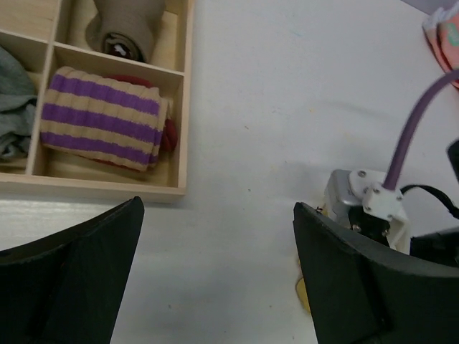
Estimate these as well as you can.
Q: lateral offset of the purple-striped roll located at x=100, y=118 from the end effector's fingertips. left: 3.6 inches
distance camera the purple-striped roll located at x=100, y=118 8.2 inches
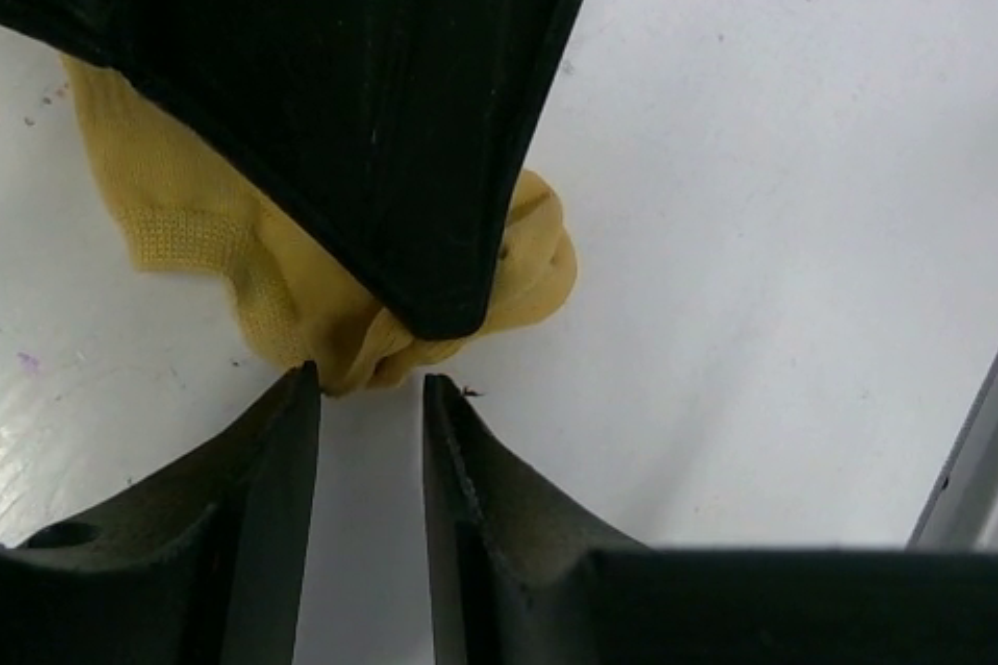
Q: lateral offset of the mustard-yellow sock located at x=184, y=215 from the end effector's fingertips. left: 1.4 inches
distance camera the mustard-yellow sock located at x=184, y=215 6.0 inches
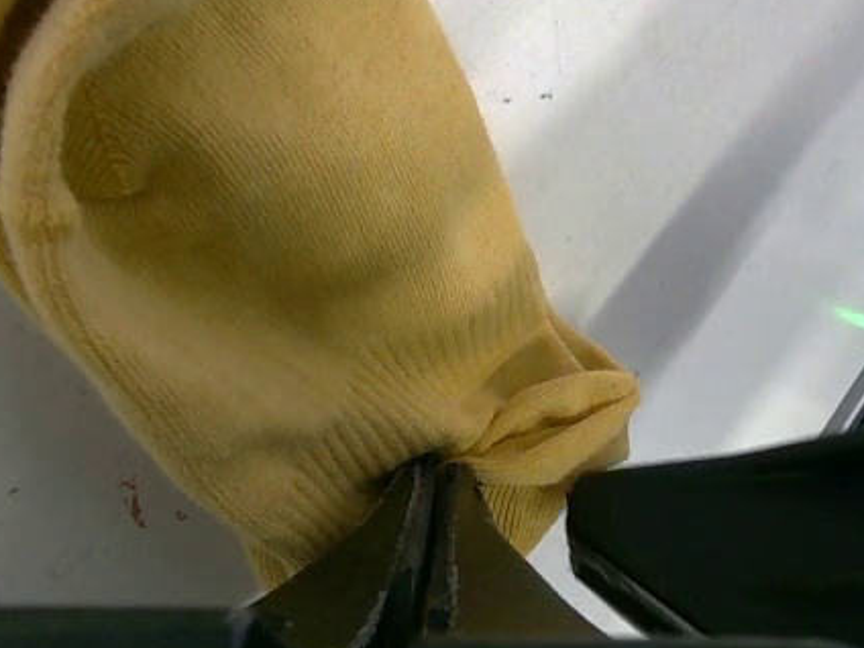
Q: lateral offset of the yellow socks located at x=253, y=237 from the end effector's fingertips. left: 0.9 inches
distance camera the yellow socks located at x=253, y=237 4.1 inches
